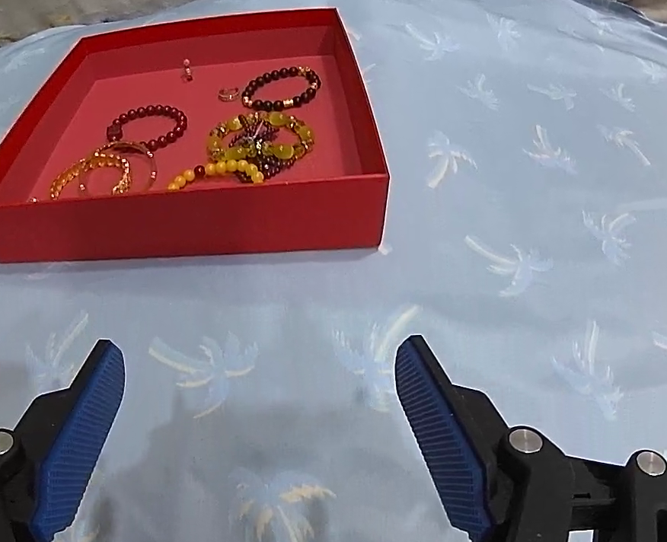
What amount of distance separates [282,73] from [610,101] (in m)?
0.306

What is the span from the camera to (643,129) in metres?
0.342

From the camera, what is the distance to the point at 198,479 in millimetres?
176

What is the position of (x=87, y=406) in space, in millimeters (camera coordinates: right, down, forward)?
(-51, 30, 88)

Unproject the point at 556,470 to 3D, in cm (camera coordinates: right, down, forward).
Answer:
(4.1, 3.6, 7.3)

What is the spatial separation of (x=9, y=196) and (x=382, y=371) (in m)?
0.257

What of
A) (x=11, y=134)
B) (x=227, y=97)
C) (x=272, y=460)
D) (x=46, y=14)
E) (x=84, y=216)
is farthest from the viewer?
(x=46, y=14)

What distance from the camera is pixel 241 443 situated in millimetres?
187

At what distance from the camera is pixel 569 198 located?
0.285m

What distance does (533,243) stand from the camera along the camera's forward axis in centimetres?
25.8

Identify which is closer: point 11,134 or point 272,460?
point 272,460

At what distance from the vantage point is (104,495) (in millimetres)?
168

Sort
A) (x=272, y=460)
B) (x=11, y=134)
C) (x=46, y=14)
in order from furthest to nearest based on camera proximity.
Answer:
1. (x=46, y=14)
2. (x=11, y=134)
3. (x=272, y=460)

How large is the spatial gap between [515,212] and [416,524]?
0.188 meters

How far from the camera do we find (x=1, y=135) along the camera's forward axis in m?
0.326

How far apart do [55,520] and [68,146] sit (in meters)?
0.333

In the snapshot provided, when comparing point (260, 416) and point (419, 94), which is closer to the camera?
point (260, 416)

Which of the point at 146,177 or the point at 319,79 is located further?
the point at 319,79

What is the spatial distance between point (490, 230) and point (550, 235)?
0.039 metres

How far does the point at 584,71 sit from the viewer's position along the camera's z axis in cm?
38.9

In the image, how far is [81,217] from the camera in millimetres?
216

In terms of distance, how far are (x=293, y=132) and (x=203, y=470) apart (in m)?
0.234

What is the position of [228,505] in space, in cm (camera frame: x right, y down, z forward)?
(-3.9, 9.5, 17.0)
